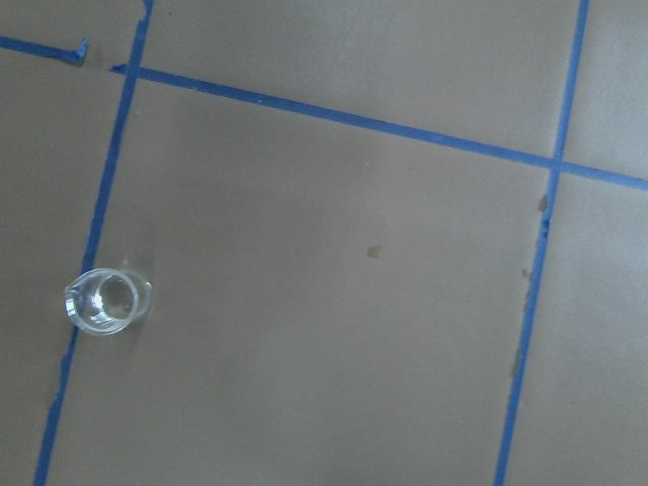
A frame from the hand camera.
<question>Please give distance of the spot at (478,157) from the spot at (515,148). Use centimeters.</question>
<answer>3.9</answer>
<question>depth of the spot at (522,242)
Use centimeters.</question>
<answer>44.7</answer>
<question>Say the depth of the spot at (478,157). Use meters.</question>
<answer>0.443</answer>
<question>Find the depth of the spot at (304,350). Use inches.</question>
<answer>16.6</answer>
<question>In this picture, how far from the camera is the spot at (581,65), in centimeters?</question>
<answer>45.7</answer>
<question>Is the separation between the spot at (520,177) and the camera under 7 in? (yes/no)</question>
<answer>No</answer>
